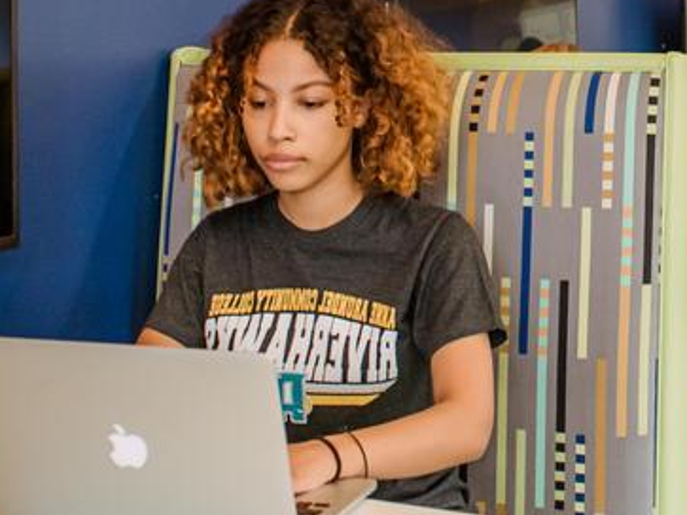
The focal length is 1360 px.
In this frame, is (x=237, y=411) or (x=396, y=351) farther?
(x=396, y=351)

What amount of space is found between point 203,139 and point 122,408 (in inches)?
27.8

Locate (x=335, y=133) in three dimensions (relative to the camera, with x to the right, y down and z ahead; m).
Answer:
(-0.01, -0.16, 1.78)

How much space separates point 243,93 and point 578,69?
1.48ft

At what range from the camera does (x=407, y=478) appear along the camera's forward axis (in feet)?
5.39

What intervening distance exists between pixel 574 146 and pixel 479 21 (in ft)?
5.60

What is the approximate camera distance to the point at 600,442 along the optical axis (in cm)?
176

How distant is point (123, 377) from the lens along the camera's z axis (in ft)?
4.22

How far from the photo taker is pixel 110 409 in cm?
131

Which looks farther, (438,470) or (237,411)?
(438,470)

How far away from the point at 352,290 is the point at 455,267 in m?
0.13

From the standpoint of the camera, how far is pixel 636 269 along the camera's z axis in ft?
5.73

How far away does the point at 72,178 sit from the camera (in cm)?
244

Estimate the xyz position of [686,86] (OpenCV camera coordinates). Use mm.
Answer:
(454, -229, 1775)

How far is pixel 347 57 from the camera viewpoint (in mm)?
1805

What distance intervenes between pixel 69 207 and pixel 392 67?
0.84 metres

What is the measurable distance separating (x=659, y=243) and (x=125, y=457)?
754mm

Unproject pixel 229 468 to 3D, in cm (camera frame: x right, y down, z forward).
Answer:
(-9, 18, 125)

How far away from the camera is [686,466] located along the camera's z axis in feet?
5.87

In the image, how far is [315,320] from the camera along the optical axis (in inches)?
69.2
